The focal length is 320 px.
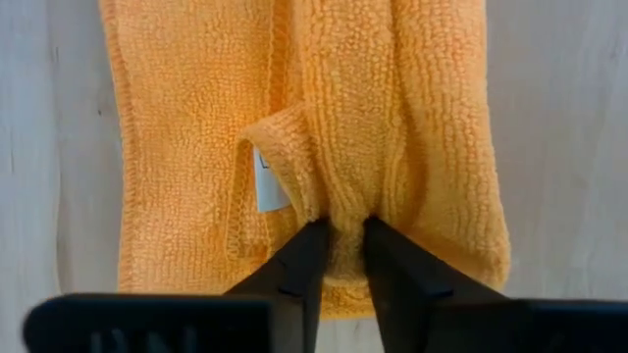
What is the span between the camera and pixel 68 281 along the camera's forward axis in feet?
0.412

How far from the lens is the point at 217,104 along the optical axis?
0.337 feet

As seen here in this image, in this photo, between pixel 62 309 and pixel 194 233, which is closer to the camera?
pixel 62 309

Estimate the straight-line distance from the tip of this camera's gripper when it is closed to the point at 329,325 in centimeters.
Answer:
4.0

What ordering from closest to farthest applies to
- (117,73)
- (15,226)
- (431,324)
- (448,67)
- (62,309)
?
(62,309) < (431,324) < (448,67) < (117,73) < (15,226)

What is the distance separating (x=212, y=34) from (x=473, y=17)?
0.076 m

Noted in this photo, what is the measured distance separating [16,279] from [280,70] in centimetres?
13.5

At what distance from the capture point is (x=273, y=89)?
0.329 feet

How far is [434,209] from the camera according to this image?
90 millimetres

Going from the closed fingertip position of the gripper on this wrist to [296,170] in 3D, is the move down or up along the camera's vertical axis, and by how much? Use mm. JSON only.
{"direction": "up", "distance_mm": 22}

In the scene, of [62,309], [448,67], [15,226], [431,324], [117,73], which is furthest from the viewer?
[15,226]

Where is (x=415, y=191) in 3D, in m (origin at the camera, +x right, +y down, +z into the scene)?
(0.029, 0.003, 0.093)

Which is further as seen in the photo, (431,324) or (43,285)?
(43,285)

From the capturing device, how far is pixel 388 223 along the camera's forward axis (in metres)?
0.096

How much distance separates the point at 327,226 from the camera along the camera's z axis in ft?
0.315

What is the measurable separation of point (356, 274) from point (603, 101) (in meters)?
0.099

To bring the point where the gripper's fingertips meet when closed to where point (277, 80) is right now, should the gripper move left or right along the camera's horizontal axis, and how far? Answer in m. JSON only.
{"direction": "left", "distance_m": 0.023}

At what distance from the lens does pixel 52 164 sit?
117 millimetres

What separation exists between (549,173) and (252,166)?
10.1 centimetres

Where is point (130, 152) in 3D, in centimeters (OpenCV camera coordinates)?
(-6.2, -0.9, 10.6)

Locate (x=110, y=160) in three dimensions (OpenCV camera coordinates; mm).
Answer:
(-76, -7, 116)

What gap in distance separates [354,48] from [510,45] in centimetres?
5.7

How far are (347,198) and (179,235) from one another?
5.8cm

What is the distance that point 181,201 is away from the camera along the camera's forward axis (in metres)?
0.106

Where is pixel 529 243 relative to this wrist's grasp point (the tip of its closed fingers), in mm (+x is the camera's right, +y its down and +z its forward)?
(66, 4, 4)

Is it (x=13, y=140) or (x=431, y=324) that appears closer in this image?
(x=431, y=324)

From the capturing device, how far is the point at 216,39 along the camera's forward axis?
0.327ft
